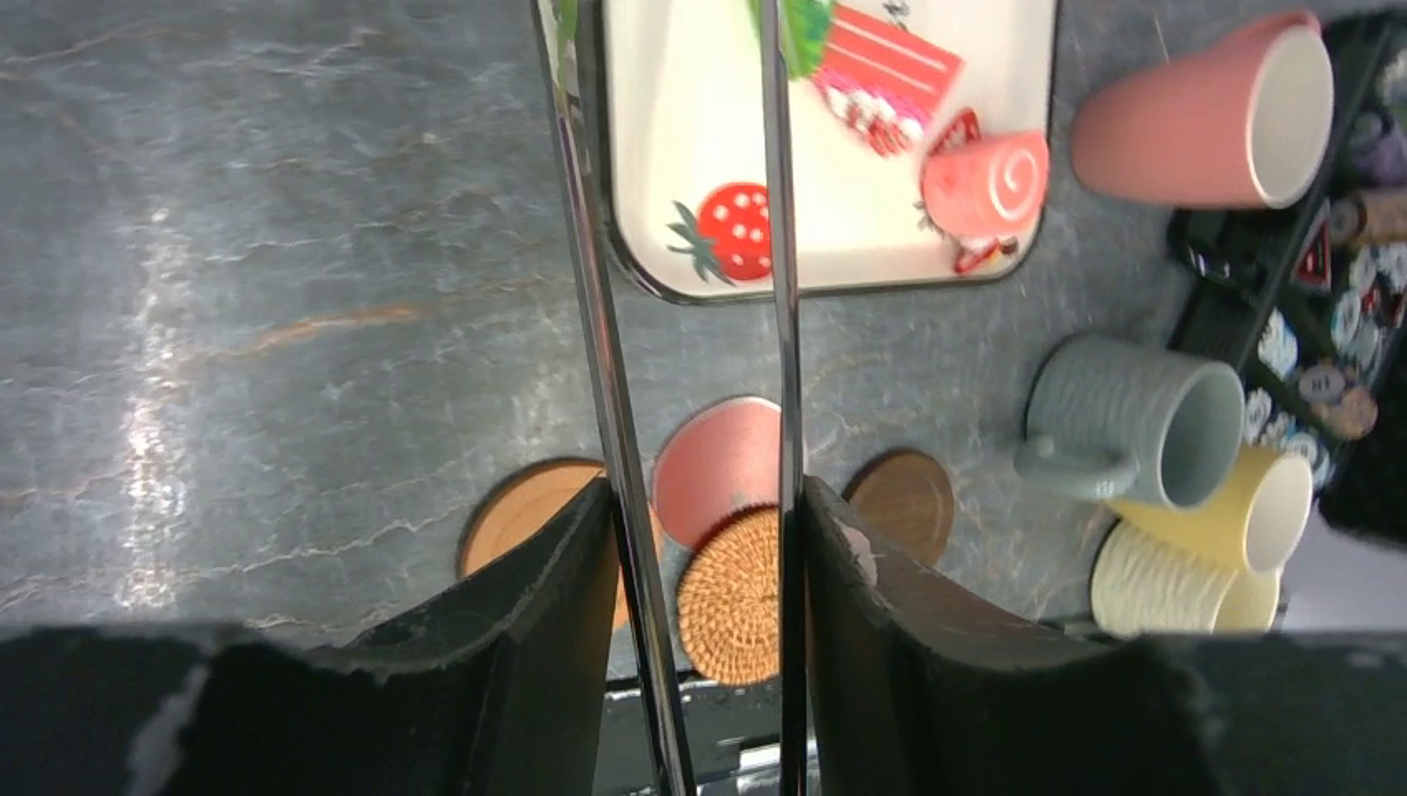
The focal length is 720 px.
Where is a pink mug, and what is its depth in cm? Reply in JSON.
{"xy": [1203, 133], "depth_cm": 36.0}
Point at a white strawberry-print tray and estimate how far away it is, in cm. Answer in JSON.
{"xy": [686, 165], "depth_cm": 30.8}
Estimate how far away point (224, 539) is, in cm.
25.5
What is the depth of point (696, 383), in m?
0.34
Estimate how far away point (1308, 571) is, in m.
0.71
